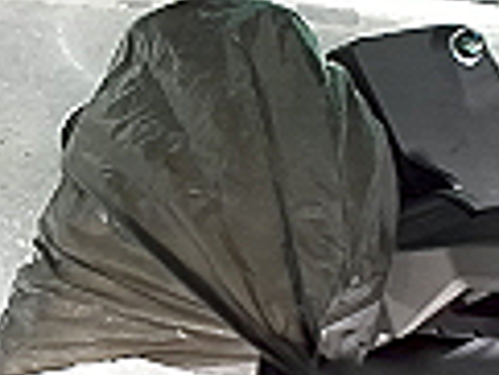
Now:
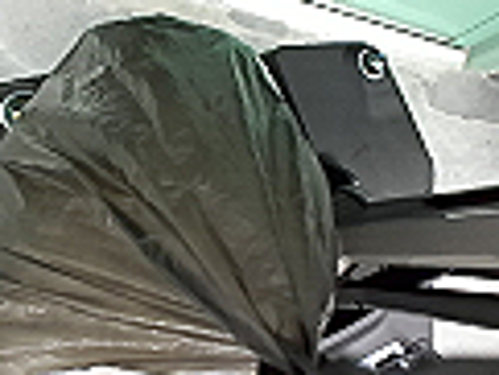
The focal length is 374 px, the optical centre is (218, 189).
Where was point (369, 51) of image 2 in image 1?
[461, 33]
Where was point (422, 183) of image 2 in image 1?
out of view
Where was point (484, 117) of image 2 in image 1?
out of view
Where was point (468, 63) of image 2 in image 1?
out of view
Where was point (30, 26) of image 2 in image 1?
[103, 46]
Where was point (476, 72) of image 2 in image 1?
out of view
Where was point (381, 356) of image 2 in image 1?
out of view
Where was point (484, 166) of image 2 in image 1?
out of view
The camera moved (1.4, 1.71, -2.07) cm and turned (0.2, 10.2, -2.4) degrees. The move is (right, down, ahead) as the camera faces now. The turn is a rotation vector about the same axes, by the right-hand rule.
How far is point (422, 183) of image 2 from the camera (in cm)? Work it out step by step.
Match in image 1: out of view, so can't triangulate
Depth by eye ≈ 62.9 cm
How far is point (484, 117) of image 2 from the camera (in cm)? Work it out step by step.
Match in image 1: out of view, so can't triangulate
Depth by eye ≈ 128.9 cm
